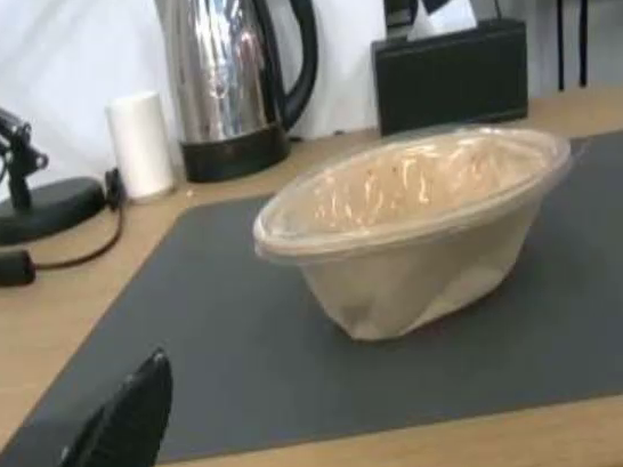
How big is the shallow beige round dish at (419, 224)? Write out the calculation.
Real size ≈ 16.6 cm
Edges: (305, 275), (570, 157)
Size in the image = √((570 - 305)² + (275 - 157)²) = 290 px
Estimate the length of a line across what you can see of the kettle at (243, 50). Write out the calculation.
Real size ≈ 19.6 cm
Edges: (167, 60), (316, 41)
Size in the image = √((316 - 167)² + (60 - 41)²) = 150 px
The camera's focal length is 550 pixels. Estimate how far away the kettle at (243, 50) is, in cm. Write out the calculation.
Distance from the camera = focal length · real size / size in the image = 550 · 19.6 / 150 = 71.9 cm
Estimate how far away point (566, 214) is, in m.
0.454
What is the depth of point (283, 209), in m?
0.364
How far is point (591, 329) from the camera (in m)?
0.313
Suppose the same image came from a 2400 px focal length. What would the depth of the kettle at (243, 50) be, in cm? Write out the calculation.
Distance from the camera = focal length · real size / size in the image = 2400 · 19.6 / 150 = 313.6 cm
